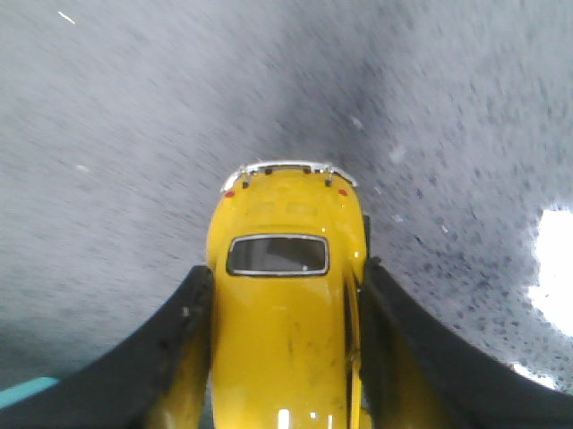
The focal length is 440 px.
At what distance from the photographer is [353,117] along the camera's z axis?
7.88 inches

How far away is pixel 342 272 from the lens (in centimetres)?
10.8

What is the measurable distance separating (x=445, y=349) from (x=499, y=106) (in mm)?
138

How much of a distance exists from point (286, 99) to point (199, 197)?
67 millimetres

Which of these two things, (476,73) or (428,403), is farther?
(476,73)

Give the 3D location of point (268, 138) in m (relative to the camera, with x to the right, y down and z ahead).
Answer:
(-0.009, -0.028, 0.213)

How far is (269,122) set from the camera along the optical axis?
0.213m

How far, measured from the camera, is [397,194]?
195 millimetres

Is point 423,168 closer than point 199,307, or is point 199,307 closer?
point 199,307

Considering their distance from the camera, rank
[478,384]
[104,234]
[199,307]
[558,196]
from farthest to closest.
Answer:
[104,234] > [558,196] > [199,307] > [478,384]

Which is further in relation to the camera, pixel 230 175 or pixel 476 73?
pixel 230 175

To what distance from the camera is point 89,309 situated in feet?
0.813

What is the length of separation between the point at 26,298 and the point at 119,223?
0.260 feet

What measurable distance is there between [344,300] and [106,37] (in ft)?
0.678

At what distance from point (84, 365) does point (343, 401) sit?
7.87 inches

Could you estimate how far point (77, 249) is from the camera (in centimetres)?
25.0

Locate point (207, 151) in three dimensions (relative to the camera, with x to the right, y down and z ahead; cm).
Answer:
(-4.1, -2.3, 22.4)

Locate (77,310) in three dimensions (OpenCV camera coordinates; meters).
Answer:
(-0.118, 0.064, 0.250)

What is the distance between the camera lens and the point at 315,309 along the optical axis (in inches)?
4.01

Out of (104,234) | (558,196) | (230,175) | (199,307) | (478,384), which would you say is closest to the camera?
(478,384)

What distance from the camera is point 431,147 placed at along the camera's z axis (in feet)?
0.623

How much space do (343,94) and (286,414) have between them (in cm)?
14.3

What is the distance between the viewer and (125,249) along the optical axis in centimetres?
24.0
